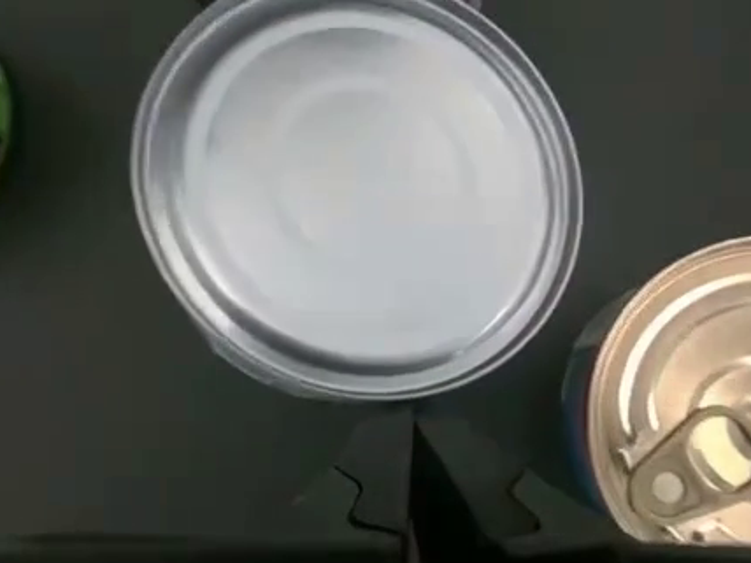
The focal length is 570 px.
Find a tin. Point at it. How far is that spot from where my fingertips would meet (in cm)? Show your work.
Where the fingertips would meet: at (408, 417), depth ≈ 10.9 cm
Tin: at (358, 186), depth ≈ 11.1 cm
Forward = object depth - fingertip depth = 11.1 - 10.9 = 0.2 cm
Right of the fingertips ≈ -0.9 cm
Down from the fingertips ≈ -4.4 cm
Straight-line distance = √(forward² + right² + down²) = √(0.2² + (-0.9)² + (-4.4)²) = 4.5 cm
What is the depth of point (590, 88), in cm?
18.1
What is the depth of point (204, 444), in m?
0.183
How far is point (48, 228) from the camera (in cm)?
19.5
